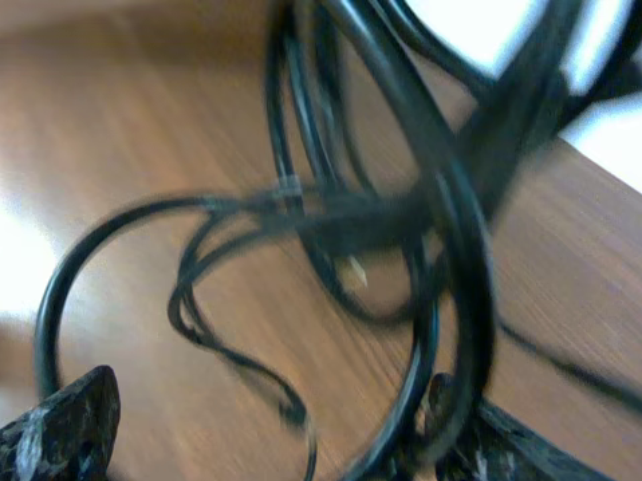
[request] Can you tell how far the spot at pixel (307,375) is from the camera in cm?
[reply] 38.7 cm from the camera.
[request] Can you tell how far the spot at pixel (109,267) is from the camera in cm?
[reply] 43.8 cm from the camera.
[request] Can you tell how far the spot at pixel (357,276) is from the camera in cm?
[reply] 45.9 cm from the camera.
[request] Can you tell how far the spot at pixel (14,399) is from the camera in cm?
[reply] 34.8 cm from the camera.
[request] Can you tell how far the spot at pixel (249,64) is from the camera in cm?
[reply] 69.9 cm from the camera.
[request] Can you tell how far the spot at pixel (148,282) is from the camera in cm?
[reply] 43.1 cm from the camera.
[request] is the spot at pixel (161,170) closer than 100 cm to the camera
Answer yes or no.
[reply] Yes.
